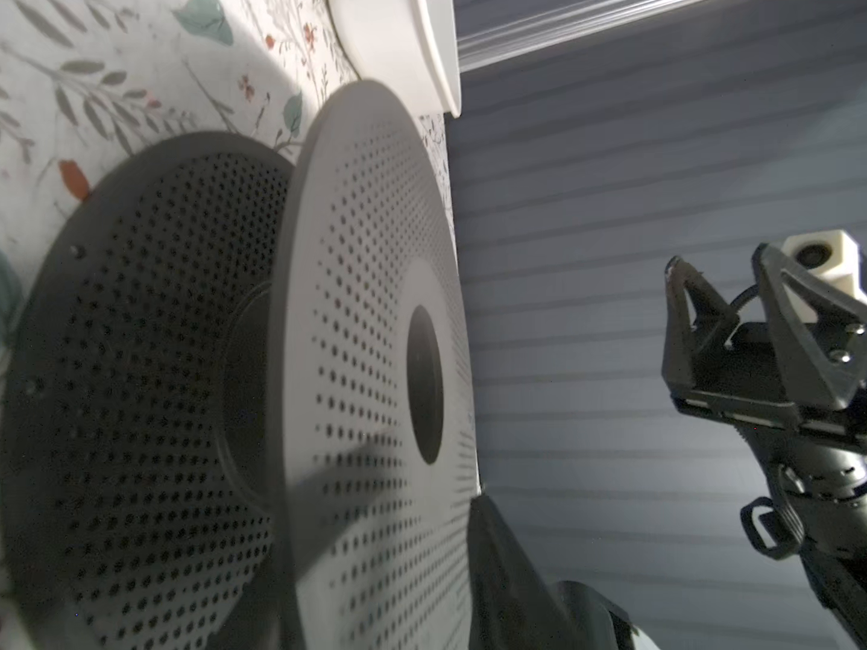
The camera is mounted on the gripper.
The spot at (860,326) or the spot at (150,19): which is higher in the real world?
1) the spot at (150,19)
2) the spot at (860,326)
2
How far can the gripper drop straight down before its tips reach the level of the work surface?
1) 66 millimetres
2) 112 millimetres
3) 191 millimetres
1
